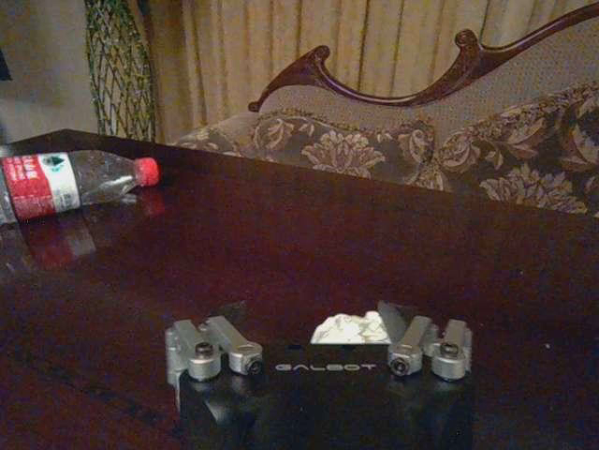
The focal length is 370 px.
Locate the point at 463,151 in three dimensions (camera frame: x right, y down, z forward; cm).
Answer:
(57.4, -26.0, 124.2)

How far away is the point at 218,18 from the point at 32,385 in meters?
2.392

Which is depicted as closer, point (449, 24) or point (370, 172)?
point (370, 172)

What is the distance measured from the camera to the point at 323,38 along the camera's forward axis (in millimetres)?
2020

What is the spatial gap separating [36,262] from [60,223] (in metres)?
0.065

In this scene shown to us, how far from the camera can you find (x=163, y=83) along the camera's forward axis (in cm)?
251.2

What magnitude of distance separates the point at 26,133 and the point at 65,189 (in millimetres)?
2414

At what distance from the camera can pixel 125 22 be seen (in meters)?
1.729

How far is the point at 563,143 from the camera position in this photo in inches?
44.16

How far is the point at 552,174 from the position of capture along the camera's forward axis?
44.96 inches

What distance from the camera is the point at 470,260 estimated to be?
32.3 cm

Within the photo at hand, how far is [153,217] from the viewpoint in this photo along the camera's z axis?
1.242 ft

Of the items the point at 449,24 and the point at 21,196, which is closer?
the point at 21,196

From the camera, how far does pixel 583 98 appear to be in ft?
3.558

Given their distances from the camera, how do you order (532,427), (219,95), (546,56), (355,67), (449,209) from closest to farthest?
1. (532,427)
2. (449,209)
3. (546,56)
4. (355,67)
5. (219,95)

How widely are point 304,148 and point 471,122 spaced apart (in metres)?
0.626

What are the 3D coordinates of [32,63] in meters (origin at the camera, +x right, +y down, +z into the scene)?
(-1.591, -0.992, 2.192)

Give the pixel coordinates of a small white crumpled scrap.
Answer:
[350, 327]
